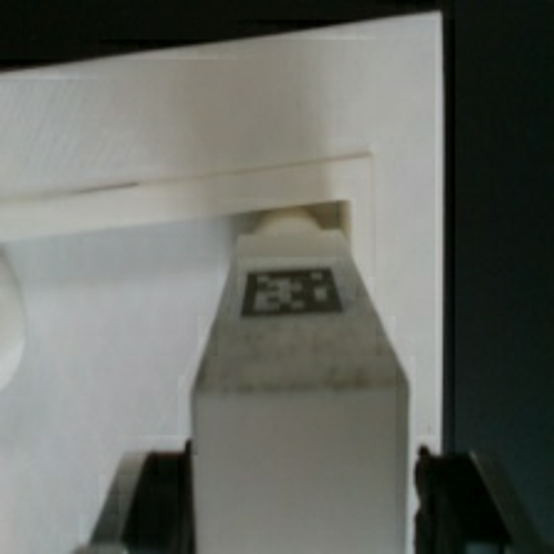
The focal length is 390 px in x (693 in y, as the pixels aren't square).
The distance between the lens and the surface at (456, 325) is 146 mm.
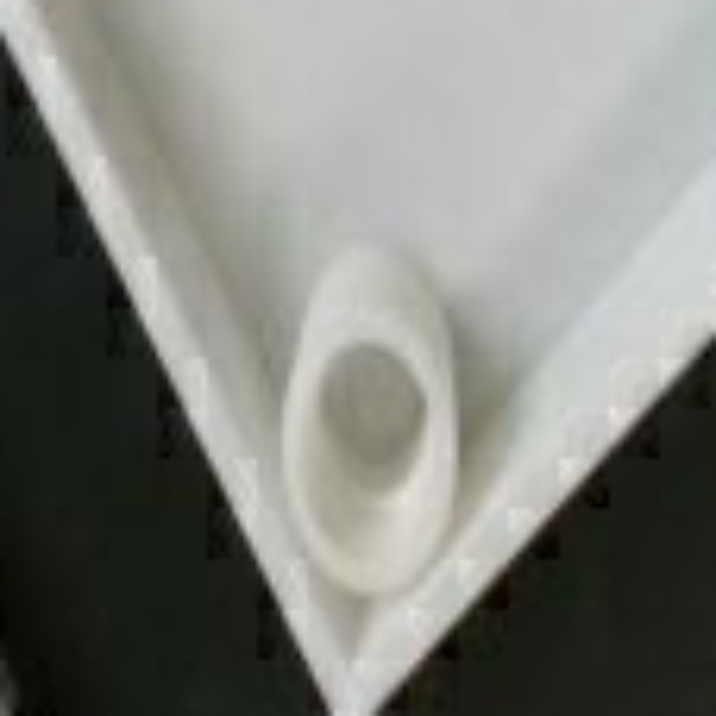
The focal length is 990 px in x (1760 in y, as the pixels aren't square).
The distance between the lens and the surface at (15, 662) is 232 mm.
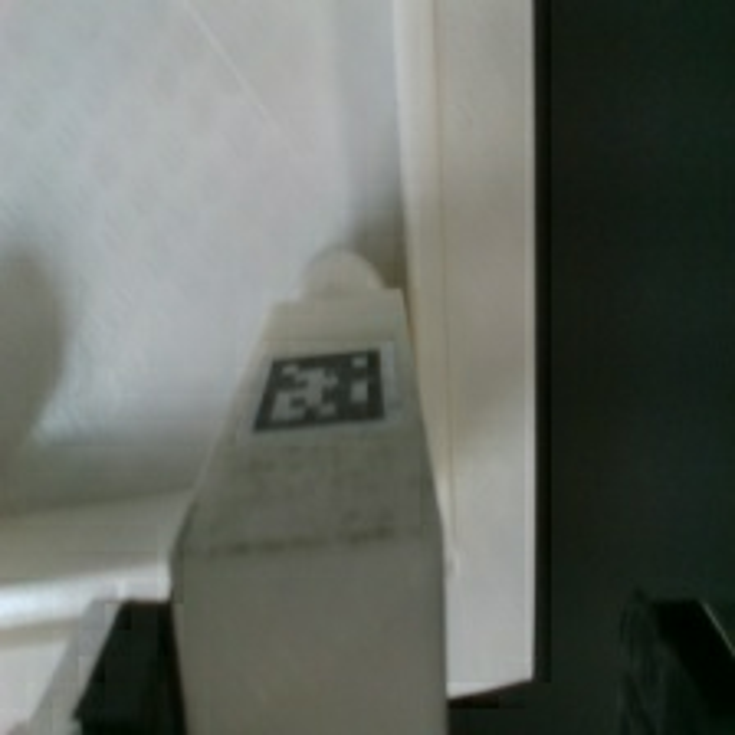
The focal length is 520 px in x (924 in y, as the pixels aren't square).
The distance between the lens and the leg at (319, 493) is 60 mm.
